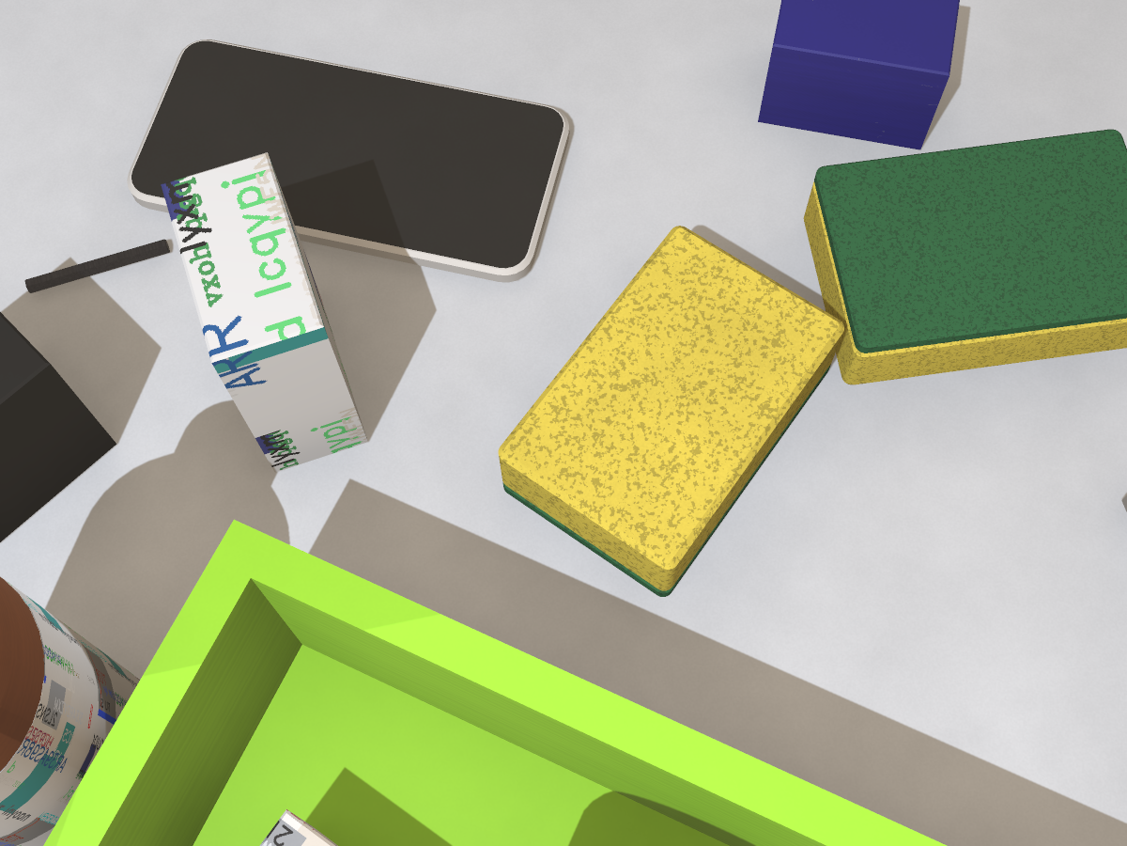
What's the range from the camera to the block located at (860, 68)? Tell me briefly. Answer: 18.3 inches, roughly.
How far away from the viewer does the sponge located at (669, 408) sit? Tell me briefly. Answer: Depth: 16.8 inches.
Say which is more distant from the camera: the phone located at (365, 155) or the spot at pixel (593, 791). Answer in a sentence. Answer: The phone located at (365, 155) is more distant.
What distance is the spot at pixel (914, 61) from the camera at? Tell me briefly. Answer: Looks like 18.1 inches.
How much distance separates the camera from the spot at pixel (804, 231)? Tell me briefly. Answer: Roughly 19.2 inches.
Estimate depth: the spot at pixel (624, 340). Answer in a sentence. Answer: The camera is 17.1 inches from the spot at pixel (624, 340).
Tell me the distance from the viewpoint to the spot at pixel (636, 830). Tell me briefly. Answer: 16.0 inches from the camera.
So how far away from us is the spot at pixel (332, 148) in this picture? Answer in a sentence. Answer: The camera is 19.4 inches from the spot at pixel (332, 148).
